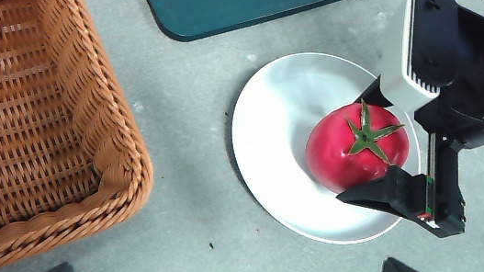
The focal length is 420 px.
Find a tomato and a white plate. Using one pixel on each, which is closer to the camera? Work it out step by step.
Tomato: pixel (361, 139), depth ~ 33.3 cm
White plate: pixel (298, 88), depth ~ 40.8 cm
Comparison: 33.3 < 40.8
Closer to the camera: tomato
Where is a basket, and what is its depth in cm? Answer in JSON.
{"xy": [40, 164], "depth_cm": 32.6}
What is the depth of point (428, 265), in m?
0.390
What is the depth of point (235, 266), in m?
0.344
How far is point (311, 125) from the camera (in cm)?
40.0
